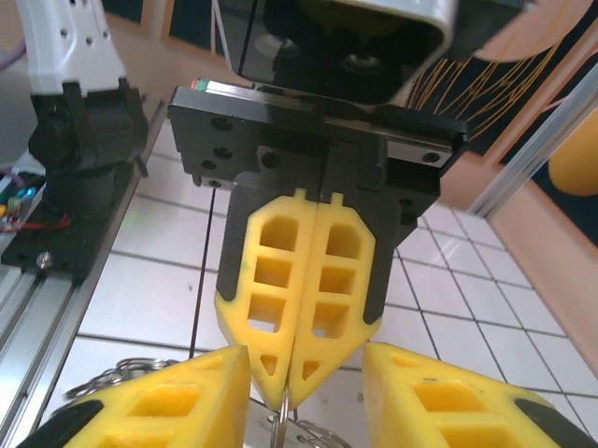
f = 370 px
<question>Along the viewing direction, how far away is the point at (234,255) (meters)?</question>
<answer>Around 0.108 meters</answer>
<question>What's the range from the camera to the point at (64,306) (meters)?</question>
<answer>Around 0.326 meters</answer>
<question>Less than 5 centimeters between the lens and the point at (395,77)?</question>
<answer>No</answer>
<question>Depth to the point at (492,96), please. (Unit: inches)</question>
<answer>Around 27.6 inches</answer>
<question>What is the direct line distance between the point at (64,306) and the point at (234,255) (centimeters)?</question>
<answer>Around 29.6 centimeters</answer>
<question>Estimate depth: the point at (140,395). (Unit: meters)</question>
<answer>Around 0.068 meters</answer>
